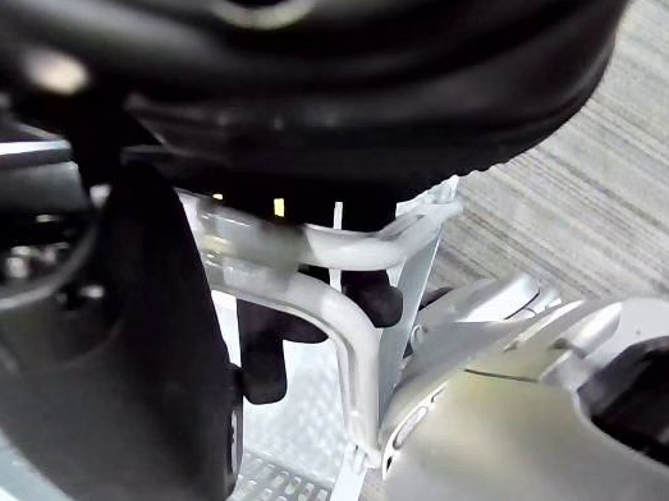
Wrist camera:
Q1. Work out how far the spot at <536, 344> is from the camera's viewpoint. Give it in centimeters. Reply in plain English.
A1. Looks like 11.2 cm.

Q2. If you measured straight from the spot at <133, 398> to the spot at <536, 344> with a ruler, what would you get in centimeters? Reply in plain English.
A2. Just about 10.4 cm.

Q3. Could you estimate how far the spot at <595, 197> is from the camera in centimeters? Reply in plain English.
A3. Roughly 57.9 cm from the viewpoint.

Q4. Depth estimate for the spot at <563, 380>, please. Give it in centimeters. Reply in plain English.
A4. Its depth is about 8.9 cm.

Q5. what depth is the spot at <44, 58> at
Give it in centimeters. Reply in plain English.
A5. It's about 4.0 cm away.

